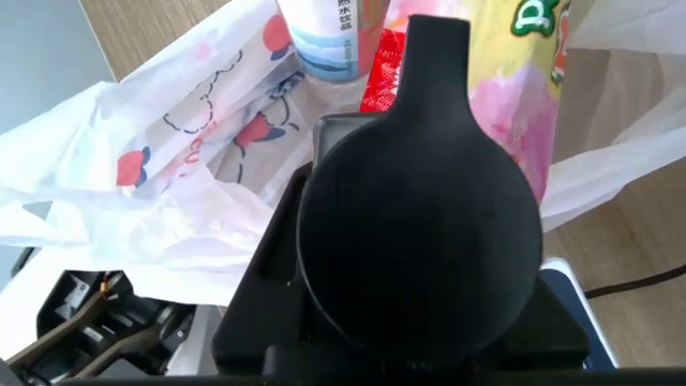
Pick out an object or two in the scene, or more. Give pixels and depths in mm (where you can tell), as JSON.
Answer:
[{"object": "bag", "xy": [160, 182]}, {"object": "packet", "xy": [537, 64]}, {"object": "bottle", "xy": [322, 36], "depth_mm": 164}]

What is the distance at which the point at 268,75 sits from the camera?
0.251 metres

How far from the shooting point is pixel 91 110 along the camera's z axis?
0.609ft

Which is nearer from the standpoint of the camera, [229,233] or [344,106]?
[229,233]

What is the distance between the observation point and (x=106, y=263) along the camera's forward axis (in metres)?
0.154

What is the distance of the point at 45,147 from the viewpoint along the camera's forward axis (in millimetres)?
157

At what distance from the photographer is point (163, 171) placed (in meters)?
0.243

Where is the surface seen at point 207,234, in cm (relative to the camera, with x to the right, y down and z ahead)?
(-6.2, 2.0, 16.0)

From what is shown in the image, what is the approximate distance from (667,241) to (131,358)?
99.6cm

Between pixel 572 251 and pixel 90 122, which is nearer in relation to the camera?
pixel 90 122

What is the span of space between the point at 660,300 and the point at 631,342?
3.3 centimetres

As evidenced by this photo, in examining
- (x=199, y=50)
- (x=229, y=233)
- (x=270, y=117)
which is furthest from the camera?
(x=270, y=117)

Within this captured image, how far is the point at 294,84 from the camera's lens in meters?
0.262

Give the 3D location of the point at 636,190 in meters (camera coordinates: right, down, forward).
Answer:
(0.197, 0.000, 0.233)

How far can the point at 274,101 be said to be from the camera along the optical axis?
262 millimetres

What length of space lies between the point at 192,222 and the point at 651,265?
0.933 ft

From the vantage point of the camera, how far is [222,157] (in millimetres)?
260
